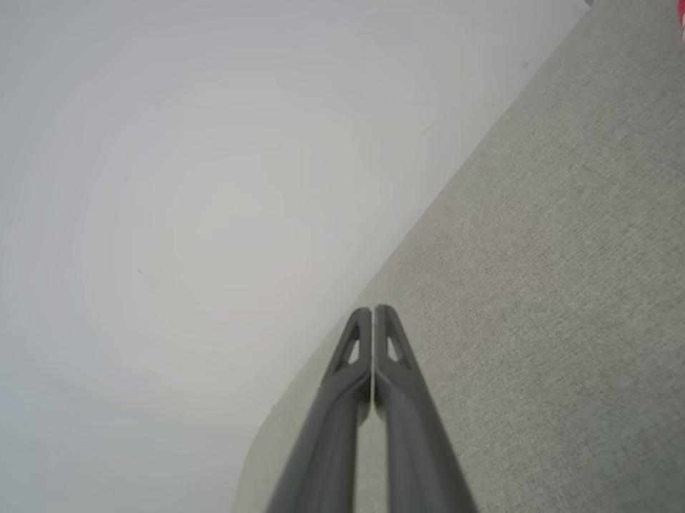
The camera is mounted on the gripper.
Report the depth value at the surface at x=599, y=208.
0.192 metres.

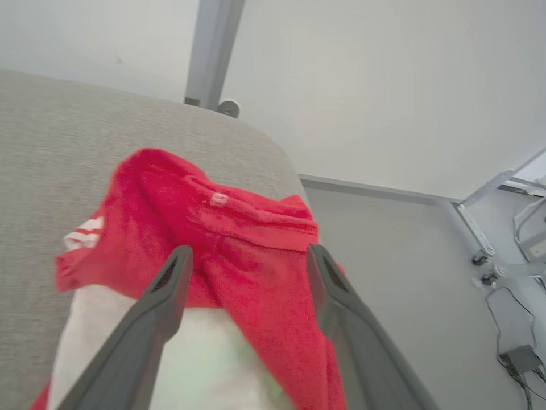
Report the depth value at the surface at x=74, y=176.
0.224 metres.

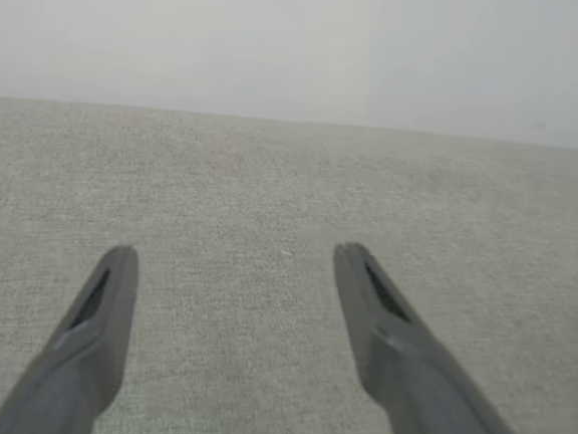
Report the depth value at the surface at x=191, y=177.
0.265 metres.

